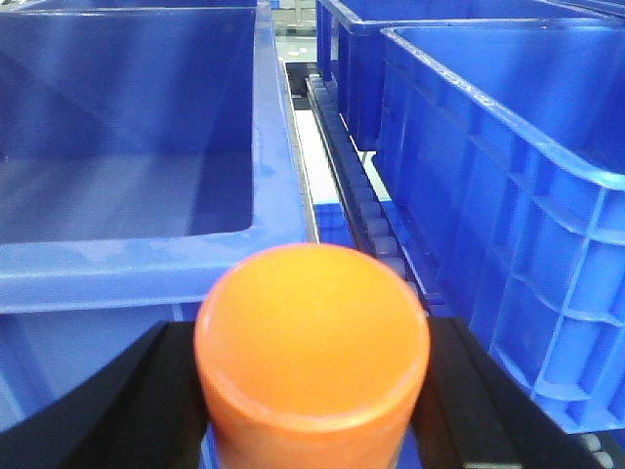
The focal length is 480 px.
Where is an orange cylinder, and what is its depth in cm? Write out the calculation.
Pixel: (312, 328)
Endpoints: (194, 356), (429, 356)
Size in pixels = 429 - 194 = 235 px
Real size ~ 4.2 cm
Distance = focal length * real size / size in pixels = 480 * 4.2 / 235 = 8.6 cm
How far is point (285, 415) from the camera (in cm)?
7.7
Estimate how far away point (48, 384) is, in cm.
18.1
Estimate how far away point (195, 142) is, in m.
0.583
